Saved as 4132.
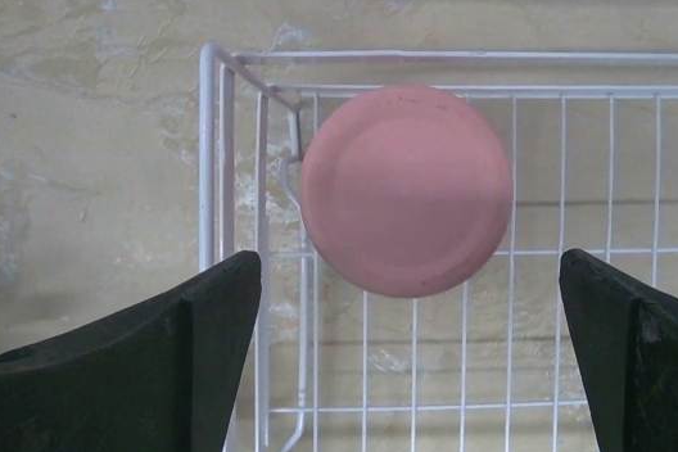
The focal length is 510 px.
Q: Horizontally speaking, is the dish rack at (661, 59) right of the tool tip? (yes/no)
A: yes
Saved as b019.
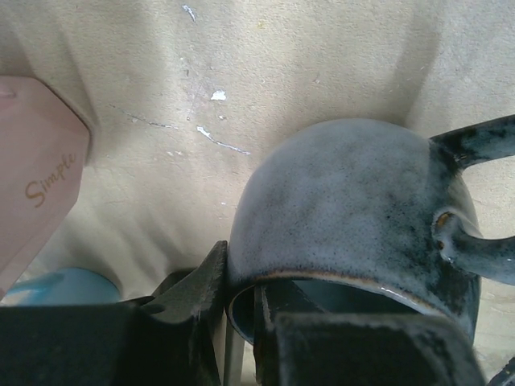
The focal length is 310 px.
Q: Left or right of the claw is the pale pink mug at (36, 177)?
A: left
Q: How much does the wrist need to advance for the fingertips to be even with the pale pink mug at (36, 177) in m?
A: 0.008 meters
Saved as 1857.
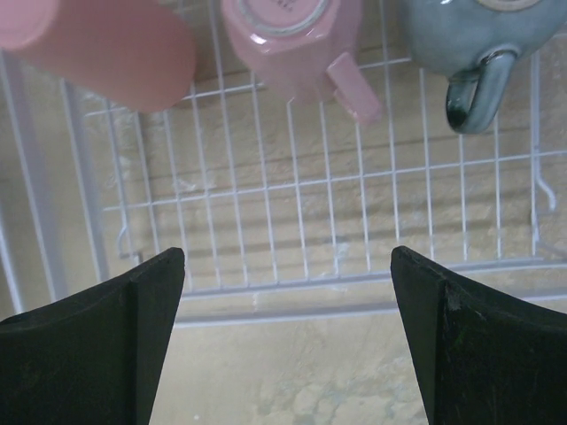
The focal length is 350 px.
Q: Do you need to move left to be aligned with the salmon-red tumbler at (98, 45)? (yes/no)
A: yes
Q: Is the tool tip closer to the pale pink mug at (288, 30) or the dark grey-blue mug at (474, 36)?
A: the pale pink mug
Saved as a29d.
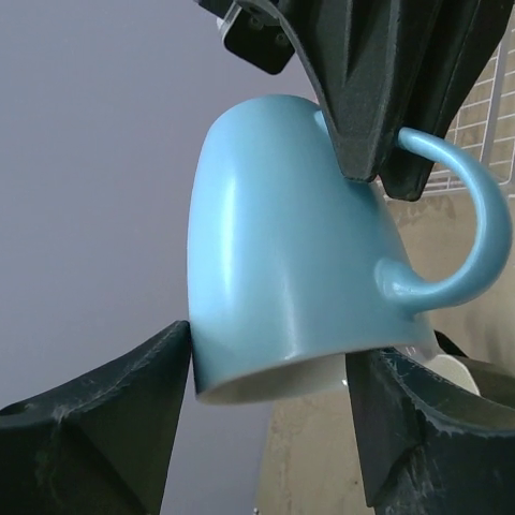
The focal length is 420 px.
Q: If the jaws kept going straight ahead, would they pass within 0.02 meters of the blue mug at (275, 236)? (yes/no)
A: no
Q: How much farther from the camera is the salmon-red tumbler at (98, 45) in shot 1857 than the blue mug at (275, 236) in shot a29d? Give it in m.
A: 0.074 meters
